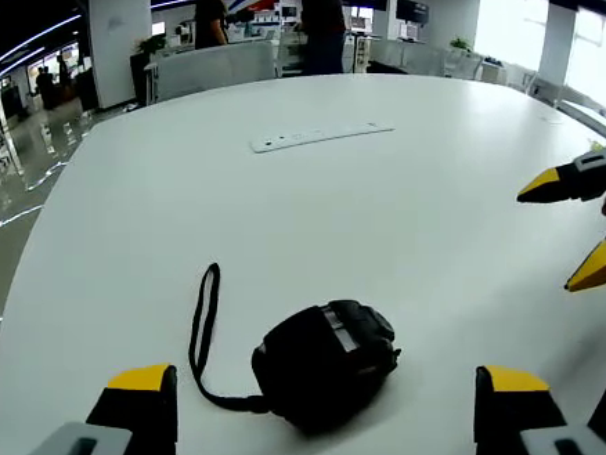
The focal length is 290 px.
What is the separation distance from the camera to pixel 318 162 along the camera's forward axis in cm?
45.9

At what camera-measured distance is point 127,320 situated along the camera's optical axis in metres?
0.24

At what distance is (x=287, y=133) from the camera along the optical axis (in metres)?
0.55

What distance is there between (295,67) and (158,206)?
3219 mm

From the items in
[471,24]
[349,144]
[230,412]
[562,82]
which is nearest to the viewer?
[230,412]

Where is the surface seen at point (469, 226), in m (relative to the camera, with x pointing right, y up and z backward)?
(0.212, 0.003, -0.332)

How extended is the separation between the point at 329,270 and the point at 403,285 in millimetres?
73

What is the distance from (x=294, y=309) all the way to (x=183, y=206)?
221 millimetres

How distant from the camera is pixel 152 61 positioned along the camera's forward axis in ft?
8.29

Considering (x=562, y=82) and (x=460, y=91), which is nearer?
(x=460, y=91)

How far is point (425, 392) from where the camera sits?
0.18 meters

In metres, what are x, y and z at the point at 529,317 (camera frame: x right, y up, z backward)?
(0.225, -0.091, -0.220)

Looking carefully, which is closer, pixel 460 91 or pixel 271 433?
pixel 271 433

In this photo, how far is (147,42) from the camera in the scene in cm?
251.0

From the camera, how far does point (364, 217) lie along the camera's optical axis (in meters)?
0.35

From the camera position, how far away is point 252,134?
55.8cm

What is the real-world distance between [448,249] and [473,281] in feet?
0.17

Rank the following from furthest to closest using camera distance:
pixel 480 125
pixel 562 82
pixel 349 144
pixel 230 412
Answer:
pixel 562 82, pixel 480 125, pixel 349 144, pixel 230 412

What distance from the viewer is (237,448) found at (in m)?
0.16

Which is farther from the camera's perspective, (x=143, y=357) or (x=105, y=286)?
(x=105, y=286)

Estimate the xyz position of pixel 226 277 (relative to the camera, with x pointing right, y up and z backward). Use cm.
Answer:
(-7.7, -4.9, -28.1)

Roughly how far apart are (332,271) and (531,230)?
11.79 inches

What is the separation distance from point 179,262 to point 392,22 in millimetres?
4260
